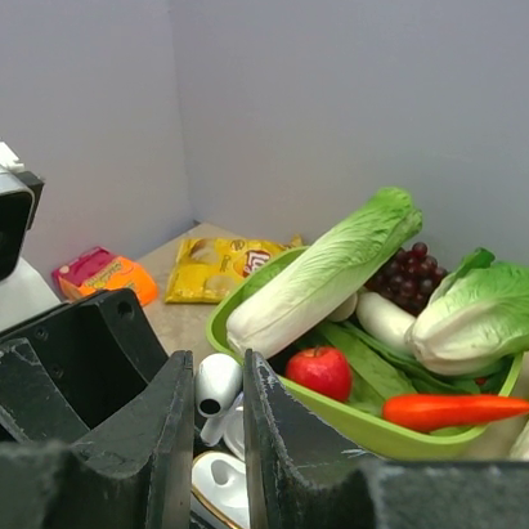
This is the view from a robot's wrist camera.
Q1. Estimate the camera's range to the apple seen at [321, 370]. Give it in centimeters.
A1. 57

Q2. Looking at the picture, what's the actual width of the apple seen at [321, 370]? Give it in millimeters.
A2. 73

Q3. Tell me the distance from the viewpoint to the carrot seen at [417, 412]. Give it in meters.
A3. 0.52

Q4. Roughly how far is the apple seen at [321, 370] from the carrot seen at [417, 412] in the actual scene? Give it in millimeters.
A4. 110

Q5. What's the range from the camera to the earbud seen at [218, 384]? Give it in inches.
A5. 5

